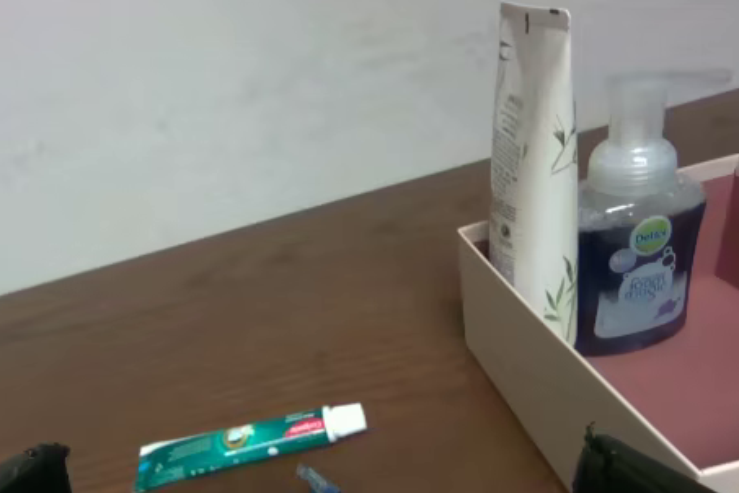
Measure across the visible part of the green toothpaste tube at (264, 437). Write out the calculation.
Physical span ≈ 14.5 cm
Endpoints: (137, 470), (365, 411)
Span in the image = √((365 − 137)² + (470 − 411)²) = 236 px
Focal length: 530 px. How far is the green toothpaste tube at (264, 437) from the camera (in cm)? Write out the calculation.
Distance from the camera = focal length × physical span ÷ span in the image = 530 × 14.5 ÷ 236 = 32.6 cm
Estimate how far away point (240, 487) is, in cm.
30.7
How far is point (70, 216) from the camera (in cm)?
57.3
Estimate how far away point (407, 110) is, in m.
0.595
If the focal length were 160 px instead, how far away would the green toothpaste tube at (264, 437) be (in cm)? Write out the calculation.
Distance from the camera = focal length × physical span ÷ span in the image = 160 × 14.5 ÷ 236 = 9.8 cm
